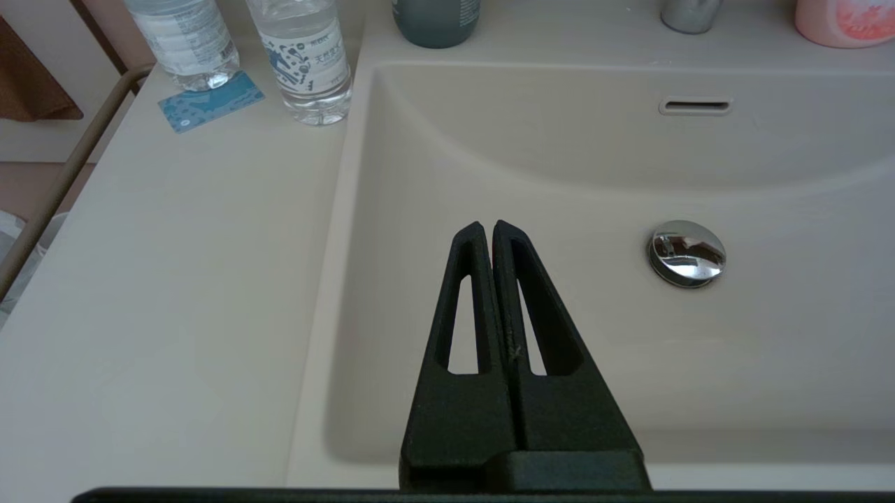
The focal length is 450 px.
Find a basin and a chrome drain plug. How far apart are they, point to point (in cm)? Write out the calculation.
Basin: pixel (559, 161), depth ~ 44.9 cm
Chrome drain plug: pixel (686, 252), depth ~ 41.8 cm
Gap in the image plane ~ 14.4 cm
Depth gap = 44.9 - 41.8 = 3.1 cm
Total distance = sqrt(gap in the image plane**2 + depth gap**2) = sqrt(14.4**2 + 3.1**2) = 14.7 cm
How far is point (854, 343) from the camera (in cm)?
36.6
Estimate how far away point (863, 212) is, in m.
0.42
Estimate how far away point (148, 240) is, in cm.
35.2
